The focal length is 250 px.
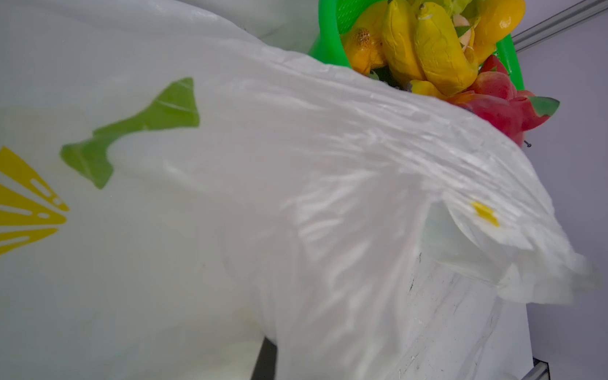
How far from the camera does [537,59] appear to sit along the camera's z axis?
0.653m

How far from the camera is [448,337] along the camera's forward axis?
1.378 ft

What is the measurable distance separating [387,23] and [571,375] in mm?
820

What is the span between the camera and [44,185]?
0.159m

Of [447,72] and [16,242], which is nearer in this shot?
[16,242]

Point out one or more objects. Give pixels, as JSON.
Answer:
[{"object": "bag", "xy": [318, 171]}]

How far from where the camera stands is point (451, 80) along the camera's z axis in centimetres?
28.8

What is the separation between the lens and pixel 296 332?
0.089 metres

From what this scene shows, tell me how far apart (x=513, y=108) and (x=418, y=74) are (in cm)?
9.1

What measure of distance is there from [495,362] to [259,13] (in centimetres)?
68.0

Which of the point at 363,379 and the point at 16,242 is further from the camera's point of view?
the point at 16,242

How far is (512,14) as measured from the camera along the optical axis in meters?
0.349

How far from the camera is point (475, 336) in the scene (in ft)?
1.536

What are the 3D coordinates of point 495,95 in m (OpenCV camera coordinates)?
(0.230, -0.107, 0.322)

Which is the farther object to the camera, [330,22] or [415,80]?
[415,80]

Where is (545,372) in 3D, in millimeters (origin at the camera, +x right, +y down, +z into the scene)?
(568, 404, 624)

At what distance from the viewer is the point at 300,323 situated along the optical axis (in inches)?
3.74

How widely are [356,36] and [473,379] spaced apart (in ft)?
1.792
